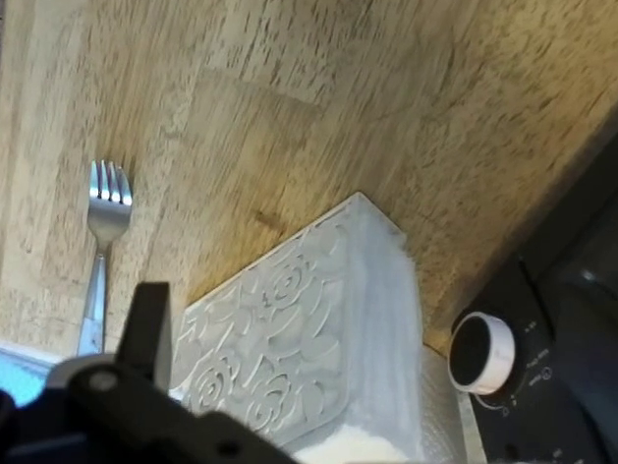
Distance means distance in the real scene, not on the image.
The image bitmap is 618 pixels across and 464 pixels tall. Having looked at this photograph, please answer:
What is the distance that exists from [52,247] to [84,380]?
37.8 cm

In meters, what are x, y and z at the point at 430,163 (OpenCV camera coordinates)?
(0.066, -0.038, 0.404)

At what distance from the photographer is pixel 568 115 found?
0.38m

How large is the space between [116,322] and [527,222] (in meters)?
0.28

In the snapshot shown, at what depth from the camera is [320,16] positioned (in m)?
0.35

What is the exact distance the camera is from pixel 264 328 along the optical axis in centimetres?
38.7

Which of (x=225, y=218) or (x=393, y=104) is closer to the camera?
(x=393, y=104)

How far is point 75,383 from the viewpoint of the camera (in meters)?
0.11

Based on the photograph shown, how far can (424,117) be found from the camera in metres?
0.39

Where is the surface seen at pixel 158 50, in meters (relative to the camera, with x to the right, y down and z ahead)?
(-0.079, -0.095, 0.370)

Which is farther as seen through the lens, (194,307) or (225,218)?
(194,307)

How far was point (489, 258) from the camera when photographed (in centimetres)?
44.2

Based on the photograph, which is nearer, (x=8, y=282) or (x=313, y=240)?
(x=313, y=240)

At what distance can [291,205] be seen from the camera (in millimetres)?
430

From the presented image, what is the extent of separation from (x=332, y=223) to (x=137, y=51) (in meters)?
0.14

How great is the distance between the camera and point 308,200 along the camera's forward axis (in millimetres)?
426

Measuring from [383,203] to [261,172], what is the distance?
73 mm

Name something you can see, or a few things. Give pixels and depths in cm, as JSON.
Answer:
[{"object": "fork", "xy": [108, 215], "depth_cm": 43.7}, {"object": "white carved napkin holder", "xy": [278, 322], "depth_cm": 38.1}]
